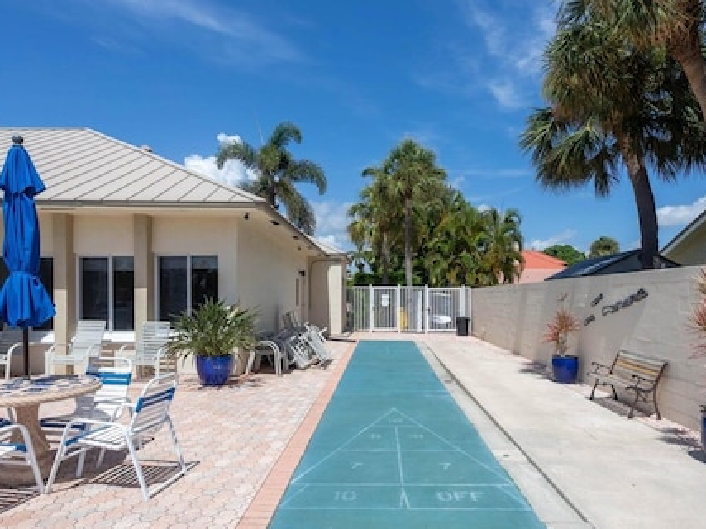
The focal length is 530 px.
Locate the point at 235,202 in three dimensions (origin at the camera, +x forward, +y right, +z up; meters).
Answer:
(10.84, -2.32, 1.22)

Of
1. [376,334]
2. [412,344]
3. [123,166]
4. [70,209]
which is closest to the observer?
[70,209]

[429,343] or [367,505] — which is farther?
[429,343]

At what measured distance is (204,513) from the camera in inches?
176

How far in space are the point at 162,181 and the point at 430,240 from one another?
72.3 feet

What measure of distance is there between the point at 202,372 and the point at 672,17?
407 inches

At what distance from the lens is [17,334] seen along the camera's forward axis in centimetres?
1176

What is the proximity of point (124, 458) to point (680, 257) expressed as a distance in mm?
19959

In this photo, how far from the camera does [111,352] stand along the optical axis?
12.0m

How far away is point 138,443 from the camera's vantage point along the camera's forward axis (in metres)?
6.60

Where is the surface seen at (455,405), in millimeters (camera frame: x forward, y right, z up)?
(8779, 1764, -2421)

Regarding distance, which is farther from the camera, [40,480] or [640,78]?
[640,78]

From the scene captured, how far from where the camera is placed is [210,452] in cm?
626

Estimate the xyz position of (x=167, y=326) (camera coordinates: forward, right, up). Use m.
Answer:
(11.65, -3.98, -1.37)

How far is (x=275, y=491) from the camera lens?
4910 millimetres

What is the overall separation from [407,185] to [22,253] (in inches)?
973

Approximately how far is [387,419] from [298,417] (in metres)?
1.37

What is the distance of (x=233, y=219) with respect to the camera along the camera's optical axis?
12.0 metres

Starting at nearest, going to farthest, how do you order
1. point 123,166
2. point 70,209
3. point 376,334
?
1. point 70,209
2. point 123,166
3. point 376,334

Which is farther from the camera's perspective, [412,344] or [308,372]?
[412,344]

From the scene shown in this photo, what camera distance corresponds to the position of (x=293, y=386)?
10906 mm

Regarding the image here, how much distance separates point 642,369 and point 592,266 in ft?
27.2

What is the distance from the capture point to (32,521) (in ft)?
14.3
